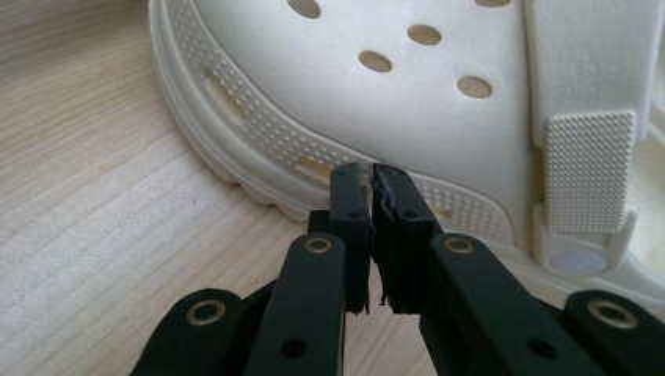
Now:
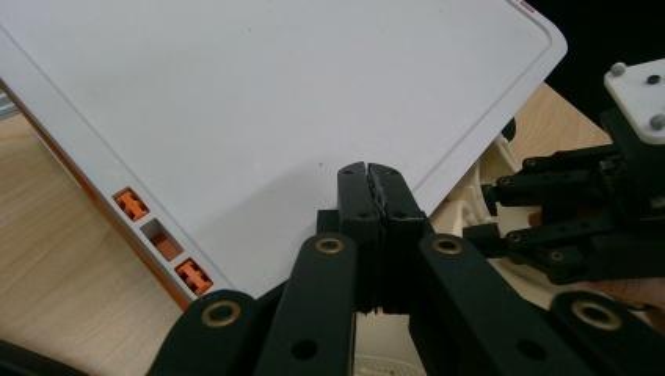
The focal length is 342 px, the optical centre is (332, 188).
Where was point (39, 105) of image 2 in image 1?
out of view
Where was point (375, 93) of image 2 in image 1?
out of view
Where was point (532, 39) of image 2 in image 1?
out of view
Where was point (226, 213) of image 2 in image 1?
out of view
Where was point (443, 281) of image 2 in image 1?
on the gripper
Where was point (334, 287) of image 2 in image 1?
on the gripper
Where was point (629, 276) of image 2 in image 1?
out of view
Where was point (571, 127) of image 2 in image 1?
out of view
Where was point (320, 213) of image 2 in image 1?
on the gripper
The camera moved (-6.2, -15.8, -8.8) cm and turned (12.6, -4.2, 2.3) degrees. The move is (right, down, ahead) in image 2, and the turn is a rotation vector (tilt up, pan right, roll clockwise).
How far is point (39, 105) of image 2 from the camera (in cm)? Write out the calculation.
Same point in image 1: out of view, so can't triangulate
Depth by eye ≈ 9.8 cm
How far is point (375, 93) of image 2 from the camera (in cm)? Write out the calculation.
Same point in image 1: out of view, so can't triangulate
Depth by eye ≈ 14.0 cm
